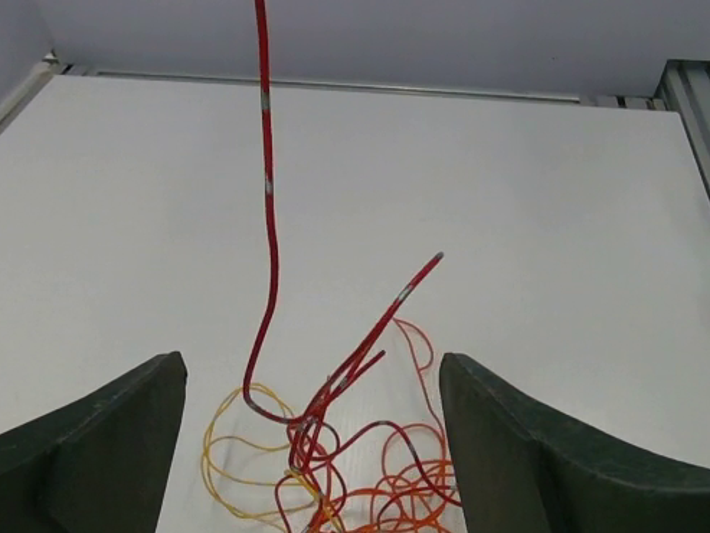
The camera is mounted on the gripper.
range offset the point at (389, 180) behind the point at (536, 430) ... 17.2 inches.
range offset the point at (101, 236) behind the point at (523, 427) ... 15.3 inches.
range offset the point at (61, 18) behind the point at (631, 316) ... 10.6 inches.
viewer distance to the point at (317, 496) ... 12.9 inches.
